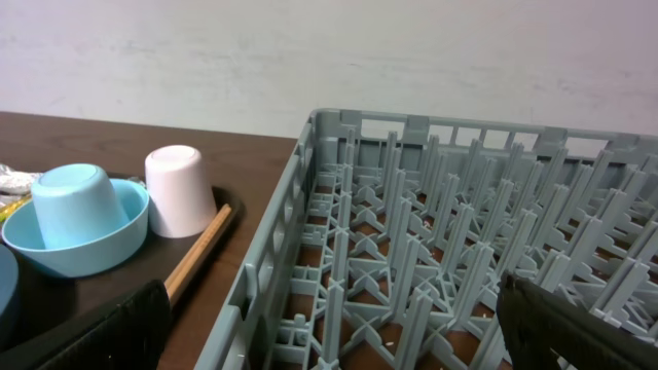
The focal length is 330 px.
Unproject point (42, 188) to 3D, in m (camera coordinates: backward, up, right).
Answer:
(-0.278, -0.004, -0.239)

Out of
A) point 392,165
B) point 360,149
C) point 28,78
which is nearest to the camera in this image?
point 392,165

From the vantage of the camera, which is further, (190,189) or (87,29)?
(87,29)

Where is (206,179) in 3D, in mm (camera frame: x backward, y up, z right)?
(-364, 5, -131)

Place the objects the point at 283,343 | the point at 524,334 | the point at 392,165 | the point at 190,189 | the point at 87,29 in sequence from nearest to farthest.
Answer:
the point at 524,334 < the point at 283,343 < the point at 190,189 < the point at 392,165 < the point at 87,29

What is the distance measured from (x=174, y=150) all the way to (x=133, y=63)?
1.146 feet

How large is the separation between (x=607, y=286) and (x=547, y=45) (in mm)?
382

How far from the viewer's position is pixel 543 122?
1.806 feet

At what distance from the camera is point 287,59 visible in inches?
21.83

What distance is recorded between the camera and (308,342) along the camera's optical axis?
0.809ft

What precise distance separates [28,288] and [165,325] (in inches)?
11.86

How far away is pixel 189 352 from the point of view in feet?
0.828

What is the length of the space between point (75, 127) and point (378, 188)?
1.892 feet

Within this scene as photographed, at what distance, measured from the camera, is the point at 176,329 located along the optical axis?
0.880ft

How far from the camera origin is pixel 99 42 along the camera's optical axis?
1.904ft

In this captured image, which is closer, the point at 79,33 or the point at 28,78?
the point at 79,33

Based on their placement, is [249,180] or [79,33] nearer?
[249,180]

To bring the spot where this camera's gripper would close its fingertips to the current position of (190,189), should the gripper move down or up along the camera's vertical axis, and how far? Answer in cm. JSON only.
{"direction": "up", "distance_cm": 2.9}

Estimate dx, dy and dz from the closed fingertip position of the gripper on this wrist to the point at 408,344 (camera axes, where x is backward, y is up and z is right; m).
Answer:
(-0.123, -0.071, 0.054)

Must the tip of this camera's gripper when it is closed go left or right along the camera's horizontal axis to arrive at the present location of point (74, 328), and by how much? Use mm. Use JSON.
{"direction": "left", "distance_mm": 50}

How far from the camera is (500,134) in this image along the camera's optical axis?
20.15 inches

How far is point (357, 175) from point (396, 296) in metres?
0.231

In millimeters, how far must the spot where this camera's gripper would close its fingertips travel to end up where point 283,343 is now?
182

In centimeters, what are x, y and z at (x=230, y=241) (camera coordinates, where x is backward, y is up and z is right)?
(-36.6, -6.3, -10.4)

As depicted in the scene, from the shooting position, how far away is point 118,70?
1.974ft

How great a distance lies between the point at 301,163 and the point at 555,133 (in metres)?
0.346

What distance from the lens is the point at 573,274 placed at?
307 mm
